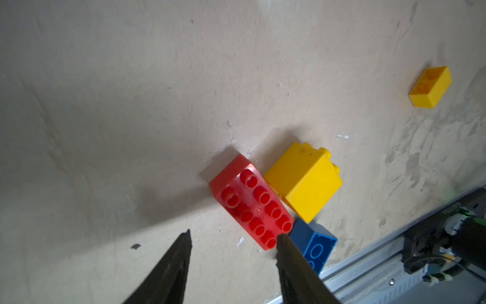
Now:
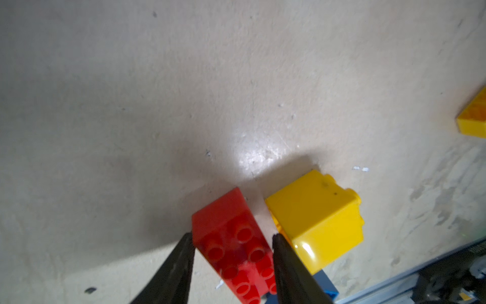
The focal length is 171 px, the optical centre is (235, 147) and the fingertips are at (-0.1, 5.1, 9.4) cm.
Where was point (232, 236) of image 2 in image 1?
[243, 185]
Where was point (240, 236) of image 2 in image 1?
[250, 184]
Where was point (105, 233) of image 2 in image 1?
[150, 192]
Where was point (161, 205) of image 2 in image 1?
[193, 167]
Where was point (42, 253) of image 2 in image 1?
[101, 210]
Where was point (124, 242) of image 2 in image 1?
[165, 201]
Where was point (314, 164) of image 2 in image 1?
[307, 132]
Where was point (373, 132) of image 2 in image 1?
[348, 106]
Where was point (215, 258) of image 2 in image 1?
[233, 205]
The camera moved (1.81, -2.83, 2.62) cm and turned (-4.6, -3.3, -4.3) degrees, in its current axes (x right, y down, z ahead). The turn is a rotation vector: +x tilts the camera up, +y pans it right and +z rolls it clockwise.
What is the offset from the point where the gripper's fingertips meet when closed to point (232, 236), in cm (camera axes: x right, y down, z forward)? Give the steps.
Match in image 1: (243, 185)
Lens distortion: small
Corrected for the turn = (243, 185) rotated by (4.6, 3.3, 4.3) degrees = (250, 172)
Disparity in y = 172 - 236 = -64 px
Pixels from centre = 172 - 147 = 25 px
Depth = (focal length * move down - pixels from centre * move ahead) / disparity = (171 * (-2.83) - 25 * 2.62) / (-64) = (-483.93 - 65.5) / (-64) = -549.43 / (-64) = 8.6 cm
Right of the camera ≈ -0.2 cm
Down from the camera ≈ 4.2 cm
From the fingertips = (right, down, depth) - fingertips = (-0.2, 4.2, 8.6) - (-0.1, 5.1, 9.4) = (-0.1, -0.9, -0.8) cm
Would the fingertips close on that exact spot? maybe
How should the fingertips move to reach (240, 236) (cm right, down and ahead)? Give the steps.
Match in image 1: (250, 184)
Lens distortion: small
Corrected for the turn = (250, 184) rotated by (4.6, 3.3, 4.3) degrees = (257, 171)
Disparity in y = 171 - 236 = -65 px
Pixels from centre = 171 - 147 = 24 px
Depth = (focal length * move down - pixels from centre * move ahead) / disparity = (171 * (-2.83) - 24 * 2.62) / (-65) = (-483.93 - 62.88) / (-65) = -546.81 / (-65) = 8.4 cm
Right of the camera ≈ 0.3 cm
Down from the camera ≈ 4.1 cm
From the fingertips = (right, down, depth) - fingertips = (0.3, 4.1, 8.4) - (-0.1, 5.1, 9.4) = (0.4, -1.0, -1.0) cm
Would the fingertips close on that exact spot? maybe
